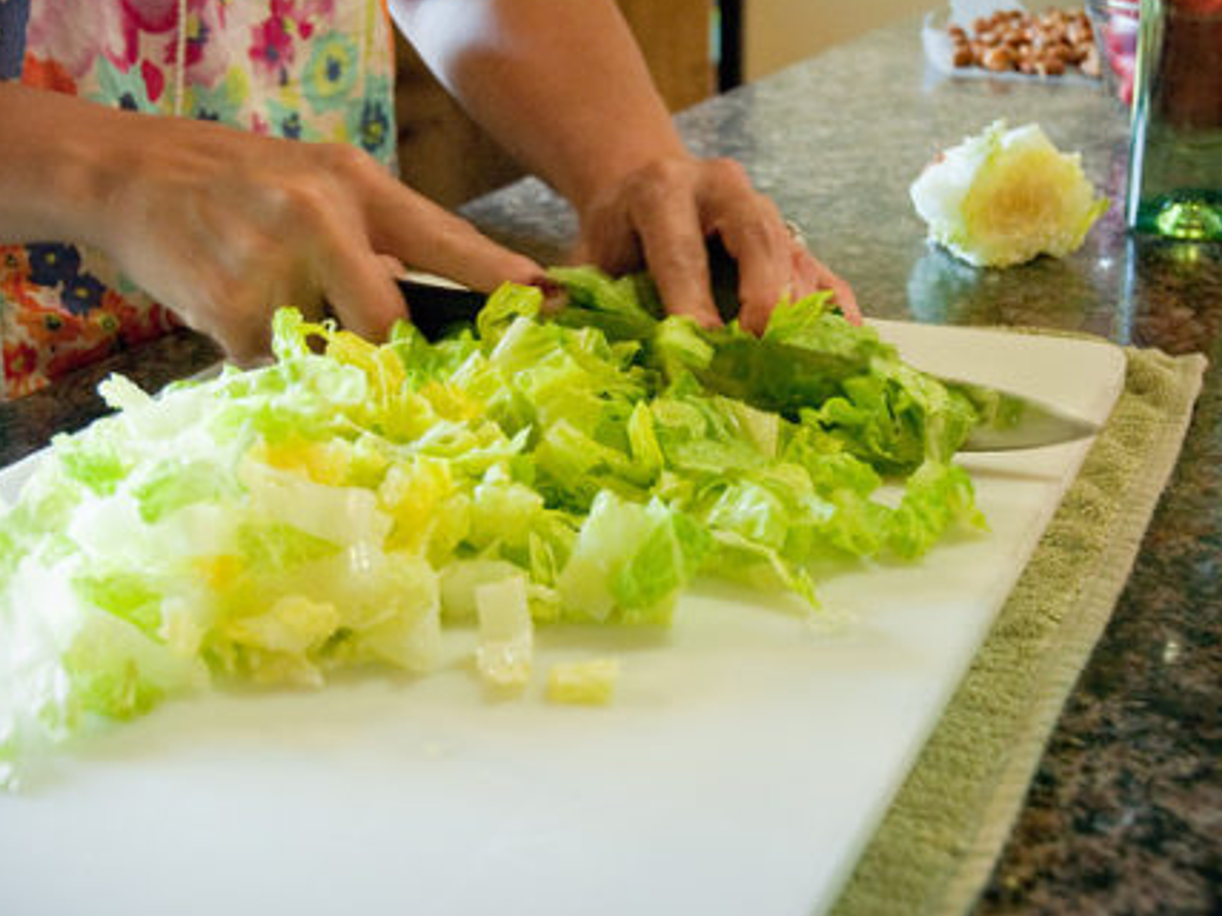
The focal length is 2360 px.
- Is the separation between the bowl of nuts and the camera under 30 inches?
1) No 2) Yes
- 1
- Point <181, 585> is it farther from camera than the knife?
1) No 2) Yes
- 1
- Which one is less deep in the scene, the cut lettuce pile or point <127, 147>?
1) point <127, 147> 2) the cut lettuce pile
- 2
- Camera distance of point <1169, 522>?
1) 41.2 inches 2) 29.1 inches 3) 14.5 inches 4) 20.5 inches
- 2
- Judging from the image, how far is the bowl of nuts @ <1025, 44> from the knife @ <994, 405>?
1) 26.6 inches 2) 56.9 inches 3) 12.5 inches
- 1
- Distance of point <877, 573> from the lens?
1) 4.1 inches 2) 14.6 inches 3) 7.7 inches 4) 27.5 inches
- 4
